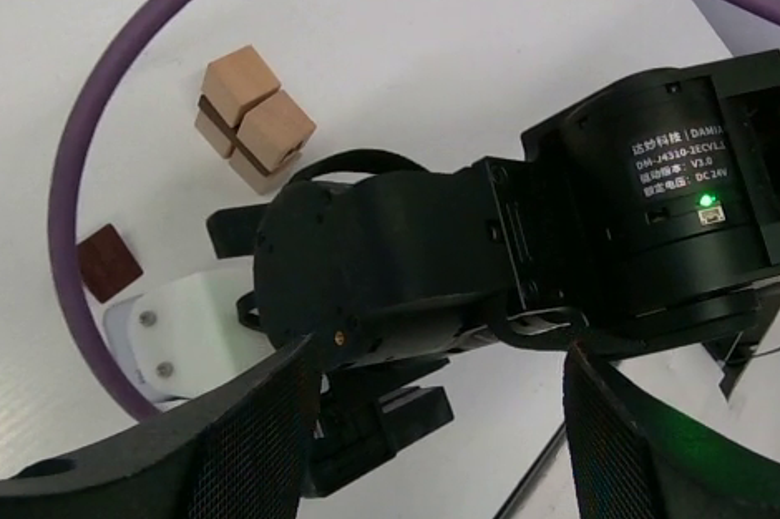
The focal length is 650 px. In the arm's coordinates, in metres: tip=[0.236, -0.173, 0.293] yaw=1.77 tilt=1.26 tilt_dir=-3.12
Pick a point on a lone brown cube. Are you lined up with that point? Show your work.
Lone brown cube: pixel (107, 262)
Where the gripper would land if it went straight down: (233, 437)
Error right in the image ≈ -0.083 m
Error up in the image ≈ 0.090 m
Image right, in the arm's axes = (cos(yaw), sin(yaw)) = (cos(1.77), sin(1.77)) = (-0.198, 0.980)
Image up, in the arm's axes = (-sin(yaw), cos(yaw)) = (-0.980, -0.198)
Move = error right × image right + error up × image up = -0.083 × (-0.198, 0.980) + 0.090 × (-0.980, -0.198) = (-0.072, -0.099) m
Target = tip + move = (0.236, -0.173) + (-0.072, -0.099) = (0.164, -0.272) m
Length of the move = √((-0.072)² + (-0.099)²) = 0.122 m
Lined up (within 0.02 m)? 0.122 ≥ 0.02, so no
